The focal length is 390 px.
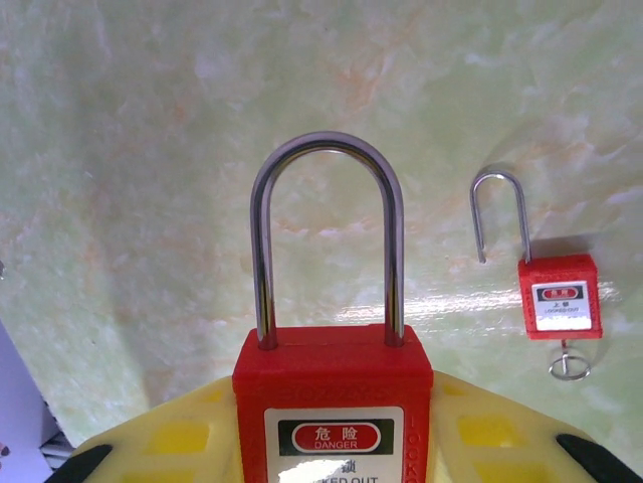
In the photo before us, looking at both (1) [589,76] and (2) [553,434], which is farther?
(1) [589,76]

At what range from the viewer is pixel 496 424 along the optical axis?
0.06 metres

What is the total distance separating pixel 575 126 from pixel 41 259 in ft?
1.73

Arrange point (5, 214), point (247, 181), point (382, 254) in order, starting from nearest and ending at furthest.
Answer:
point (382, 254), point (247, 181), point (5, 214)

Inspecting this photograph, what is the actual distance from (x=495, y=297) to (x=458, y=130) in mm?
111

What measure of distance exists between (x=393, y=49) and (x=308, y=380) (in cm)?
21.4

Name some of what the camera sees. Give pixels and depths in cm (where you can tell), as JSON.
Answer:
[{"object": "red padlock", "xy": [332, 403], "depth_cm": 7.4}, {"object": "small wire ring", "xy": [569, 362]}]

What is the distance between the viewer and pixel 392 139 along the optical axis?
0.25 metres

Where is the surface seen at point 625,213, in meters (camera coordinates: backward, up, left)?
(-0.212, 0.016, -0.165)

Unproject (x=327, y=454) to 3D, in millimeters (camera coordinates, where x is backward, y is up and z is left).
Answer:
(-67, -36, 0)

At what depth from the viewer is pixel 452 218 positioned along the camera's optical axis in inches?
9.84

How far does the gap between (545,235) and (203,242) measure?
0.854 ft

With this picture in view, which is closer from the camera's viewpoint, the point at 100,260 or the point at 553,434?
the point at 553,434

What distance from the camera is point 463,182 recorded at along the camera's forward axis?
24.0 centimetres

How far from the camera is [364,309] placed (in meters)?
0.30

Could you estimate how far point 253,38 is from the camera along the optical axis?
0.26 metres

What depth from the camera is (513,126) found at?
21.8 cm

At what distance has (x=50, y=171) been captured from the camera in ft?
1.27
